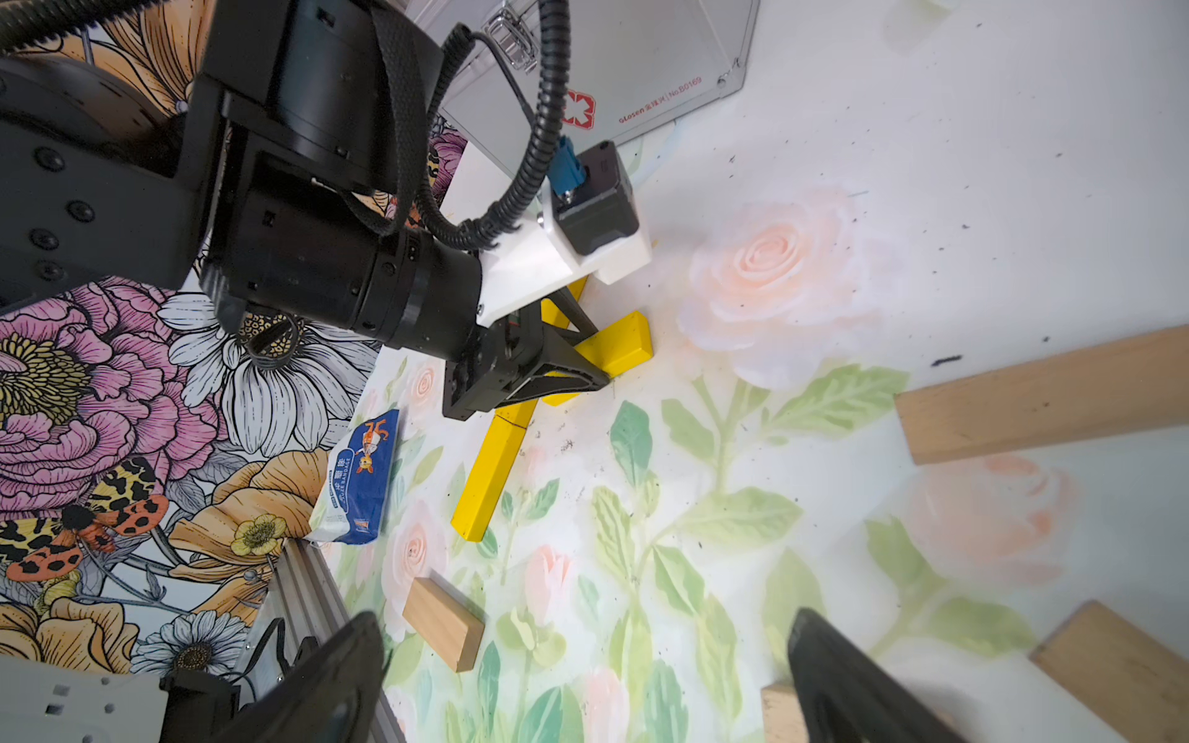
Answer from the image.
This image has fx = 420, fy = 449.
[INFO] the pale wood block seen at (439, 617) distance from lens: 31.3 cm
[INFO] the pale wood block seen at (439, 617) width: 3.8 cm
